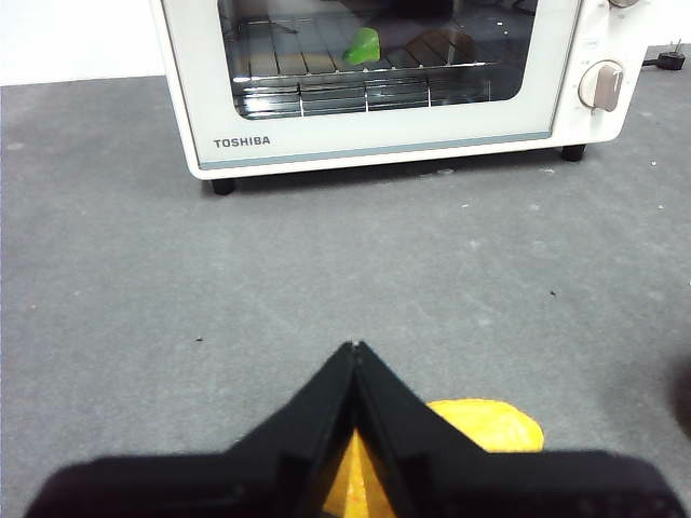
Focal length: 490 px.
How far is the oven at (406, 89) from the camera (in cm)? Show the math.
Actual size ≈ 35.9 cm
Edge pixels: (170, 89), (633, 89)
Size in pixels = 633 - 170 = 463 px
Depth = focal length · actual size / size in pixels = 490 · 35.9 / 463 = 38.0 cm
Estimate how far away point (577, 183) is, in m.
0.424
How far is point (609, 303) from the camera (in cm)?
30.5
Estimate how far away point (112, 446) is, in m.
0.236
